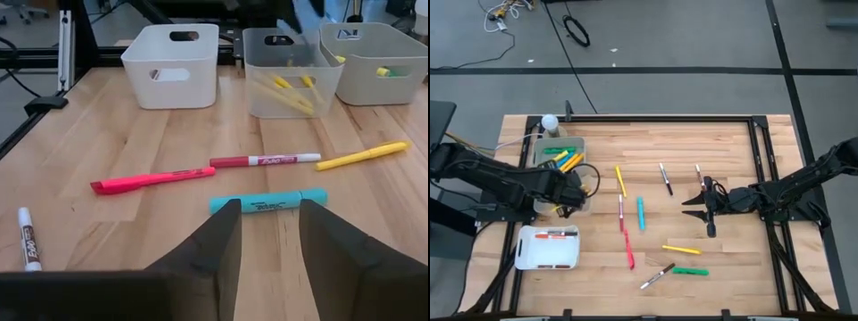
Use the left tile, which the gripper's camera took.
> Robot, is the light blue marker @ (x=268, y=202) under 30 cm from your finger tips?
yes
